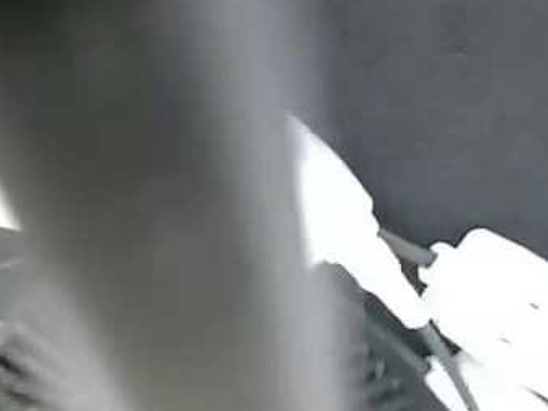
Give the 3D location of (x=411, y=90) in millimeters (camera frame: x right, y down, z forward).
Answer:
(35, -29, 190)

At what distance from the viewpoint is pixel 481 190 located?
206mm

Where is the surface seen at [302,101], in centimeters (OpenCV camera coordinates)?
(0.7, -2.6, 18.5)

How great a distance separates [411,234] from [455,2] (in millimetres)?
64

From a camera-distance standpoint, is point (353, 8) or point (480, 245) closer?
point (353, 8)

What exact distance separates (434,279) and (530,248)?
30 millimetres

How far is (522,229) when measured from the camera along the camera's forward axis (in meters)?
0.21

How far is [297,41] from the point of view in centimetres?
17.8

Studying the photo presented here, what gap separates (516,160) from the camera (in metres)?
0.20

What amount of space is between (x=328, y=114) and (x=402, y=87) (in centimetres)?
2.0

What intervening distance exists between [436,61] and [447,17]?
0.44 inches

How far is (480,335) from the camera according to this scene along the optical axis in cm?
21.6

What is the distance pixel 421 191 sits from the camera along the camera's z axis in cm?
20.3

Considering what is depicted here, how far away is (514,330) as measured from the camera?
215mm

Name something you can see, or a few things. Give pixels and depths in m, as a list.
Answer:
- white sockets (534,323): 0.215 m

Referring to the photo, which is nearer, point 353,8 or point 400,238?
point 353,8

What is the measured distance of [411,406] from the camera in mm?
90
